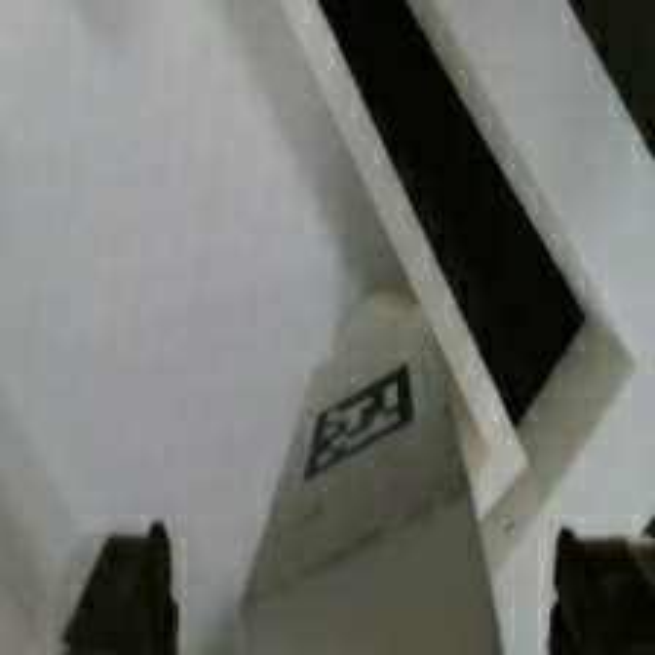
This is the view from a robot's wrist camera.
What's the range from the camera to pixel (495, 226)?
I'd estimate 13.5 centimeters.
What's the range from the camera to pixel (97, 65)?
I'd estimate 14.2 centimeters.
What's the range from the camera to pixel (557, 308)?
I'd estimate 13.6 centimeters.
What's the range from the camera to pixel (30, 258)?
I'd estimate 15.1 centimeters.
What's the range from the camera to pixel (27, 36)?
I'd estimate 14.3 centimeters.
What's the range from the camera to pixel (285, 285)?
I'd estimate 14.4 centimeters.
